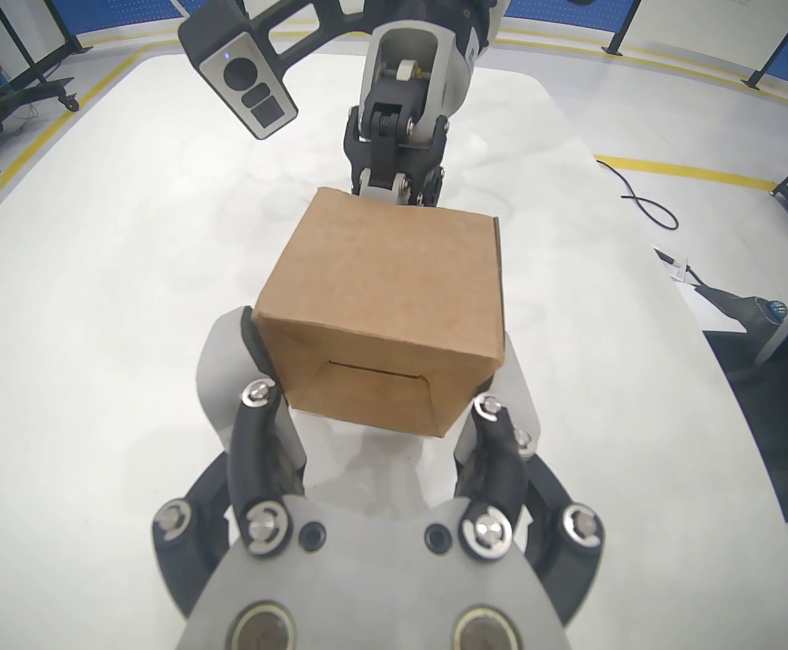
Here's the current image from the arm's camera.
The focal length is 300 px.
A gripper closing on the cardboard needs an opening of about 0.080 m.
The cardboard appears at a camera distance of 0.091 m.
